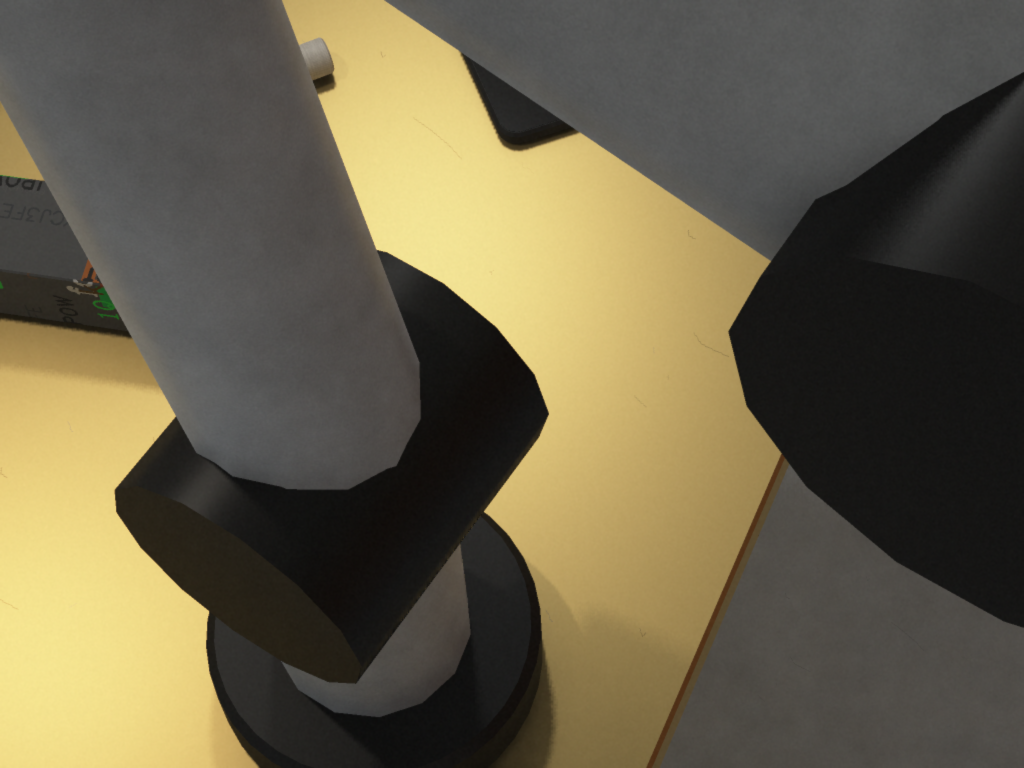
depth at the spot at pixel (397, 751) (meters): 0.848
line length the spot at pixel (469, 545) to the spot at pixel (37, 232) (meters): 0.253
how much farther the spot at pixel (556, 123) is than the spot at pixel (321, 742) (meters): 0.179
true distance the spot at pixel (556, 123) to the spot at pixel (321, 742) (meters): 0.337
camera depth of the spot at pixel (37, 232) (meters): 0.971
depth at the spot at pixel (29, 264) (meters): 0.962
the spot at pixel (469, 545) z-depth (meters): 0.891
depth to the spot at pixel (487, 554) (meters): 0.889
